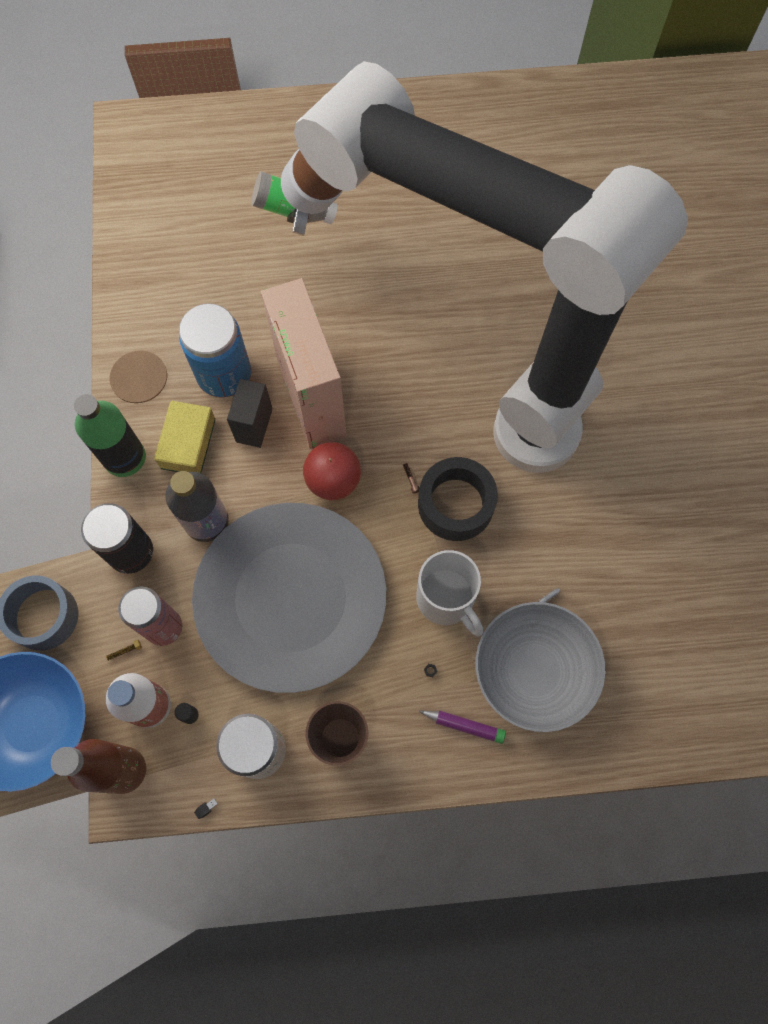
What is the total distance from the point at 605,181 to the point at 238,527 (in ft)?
2.21

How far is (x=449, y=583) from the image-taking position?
1275mm

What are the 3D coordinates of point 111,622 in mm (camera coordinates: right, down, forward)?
(-377, 153, 1263)

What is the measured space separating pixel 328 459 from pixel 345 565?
15.1cm

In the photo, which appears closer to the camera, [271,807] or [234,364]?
[271,807]

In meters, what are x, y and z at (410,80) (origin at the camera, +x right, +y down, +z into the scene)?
(0.045, -0.735, 1.553)

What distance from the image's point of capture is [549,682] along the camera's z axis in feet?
4.04

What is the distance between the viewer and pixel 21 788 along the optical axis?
3.750 ft

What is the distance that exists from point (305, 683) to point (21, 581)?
1.339ft

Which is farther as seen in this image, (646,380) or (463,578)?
(646,380)

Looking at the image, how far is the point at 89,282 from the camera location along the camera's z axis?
2275 mm

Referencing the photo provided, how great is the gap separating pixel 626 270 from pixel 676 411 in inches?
22.18

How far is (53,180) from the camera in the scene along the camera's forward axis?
7.776 feet

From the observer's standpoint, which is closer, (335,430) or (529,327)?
(335,430)

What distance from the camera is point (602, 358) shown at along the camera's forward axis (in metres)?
1.39

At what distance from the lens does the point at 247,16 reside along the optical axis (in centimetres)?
253.8

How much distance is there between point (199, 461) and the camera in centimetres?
130.9
